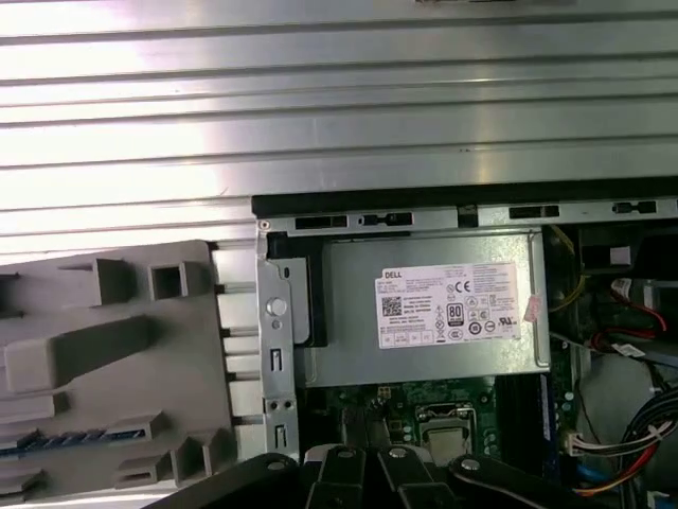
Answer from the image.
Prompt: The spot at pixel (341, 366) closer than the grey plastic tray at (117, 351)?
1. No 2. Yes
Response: 2. Yes

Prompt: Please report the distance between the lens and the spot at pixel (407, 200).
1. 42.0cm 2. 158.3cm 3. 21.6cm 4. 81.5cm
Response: 3. 21.6cm

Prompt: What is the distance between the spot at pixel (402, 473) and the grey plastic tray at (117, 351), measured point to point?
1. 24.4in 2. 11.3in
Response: 2. 11.3in

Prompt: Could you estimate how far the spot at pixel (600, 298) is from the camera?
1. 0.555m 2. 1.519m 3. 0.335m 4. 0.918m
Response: 3. 0.335m

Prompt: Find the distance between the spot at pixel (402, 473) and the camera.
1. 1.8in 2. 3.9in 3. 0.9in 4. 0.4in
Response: 2. 3.9in

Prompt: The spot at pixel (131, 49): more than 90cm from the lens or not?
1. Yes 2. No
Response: 2. No

